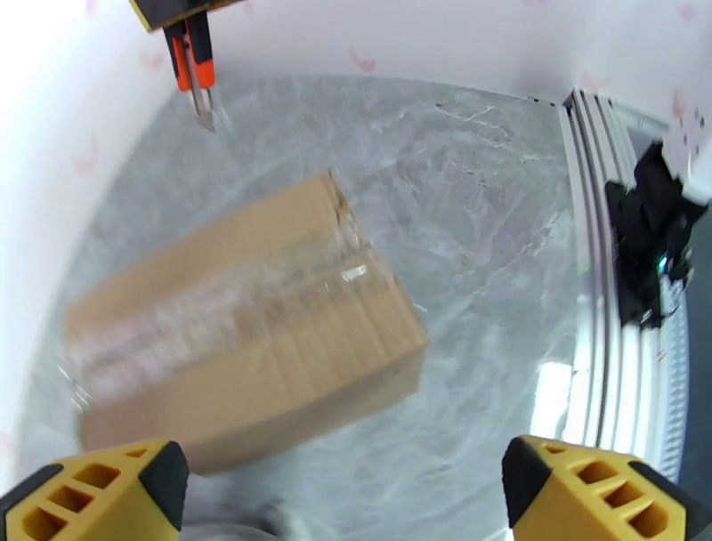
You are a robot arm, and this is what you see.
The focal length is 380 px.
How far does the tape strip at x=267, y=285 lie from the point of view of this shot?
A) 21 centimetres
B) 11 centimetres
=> A
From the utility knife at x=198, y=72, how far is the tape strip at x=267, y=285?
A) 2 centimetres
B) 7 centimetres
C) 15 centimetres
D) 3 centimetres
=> C
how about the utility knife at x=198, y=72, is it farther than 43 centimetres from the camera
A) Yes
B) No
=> B
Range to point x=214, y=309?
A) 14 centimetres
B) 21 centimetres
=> B
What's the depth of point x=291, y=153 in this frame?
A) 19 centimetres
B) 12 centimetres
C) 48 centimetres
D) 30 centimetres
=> C
